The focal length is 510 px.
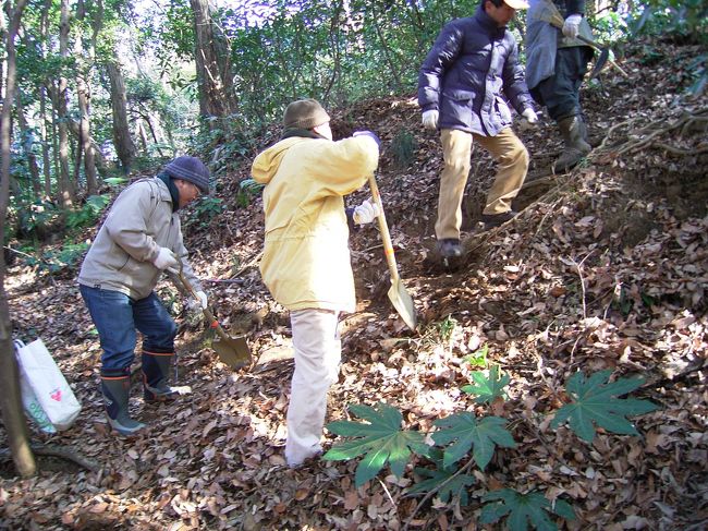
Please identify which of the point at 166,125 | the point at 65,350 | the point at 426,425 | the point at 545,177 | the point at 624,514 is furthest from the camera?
the point at 166,125

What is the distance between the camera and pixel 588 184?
438 centimetres

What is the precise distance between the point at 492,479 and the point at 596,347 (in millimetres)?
1113

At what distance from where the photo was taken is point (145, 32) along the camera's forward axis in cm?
1173

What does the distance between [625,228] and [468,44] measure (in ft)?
6.42

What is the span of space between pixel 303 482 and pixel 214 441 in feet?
3.40

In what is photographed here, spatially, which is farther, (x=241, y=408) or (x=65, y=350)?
(x=65, y=350)

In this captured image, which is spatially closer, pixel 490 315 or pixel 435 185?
pixel 490 315

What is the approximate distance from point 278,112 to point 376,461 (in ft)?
28.4

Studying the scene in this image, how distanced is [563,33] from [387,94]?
4.63m

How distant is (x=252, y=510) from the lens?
10.3ft

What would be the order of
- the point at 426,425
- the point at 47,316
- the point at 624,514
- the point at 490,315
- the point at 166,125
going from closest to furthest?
1. the point at 624,514
2. the point at 426,425
3. the point at 490,315
4. the point at 47,316
5. the point at 166,125

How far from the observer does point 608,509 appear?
2426mm

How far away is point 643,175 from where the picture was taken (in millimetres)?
4223

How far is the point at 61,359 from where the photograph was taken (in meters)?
5.88

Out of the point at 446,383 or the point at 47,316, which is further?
the point at 47,316

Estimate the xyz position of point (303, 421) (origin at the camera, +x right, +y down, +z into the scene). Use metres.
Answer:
(-0.31, 0.96, 3.11)

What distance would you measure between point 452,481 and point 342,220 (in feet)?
5.32

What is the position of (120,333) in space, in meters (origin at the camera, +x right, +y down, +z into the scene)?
(-1.82, 0.53, 3.93)

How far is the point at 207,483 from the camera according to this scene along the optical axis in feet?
11.4

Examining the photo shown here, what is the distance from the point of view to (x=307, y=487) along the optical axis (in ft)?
10.2

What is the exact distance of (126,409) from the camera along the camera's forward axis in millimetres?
4156

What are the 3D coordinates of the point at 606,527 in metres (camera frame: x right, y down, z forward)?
(1.18, 1.22, 2.35)
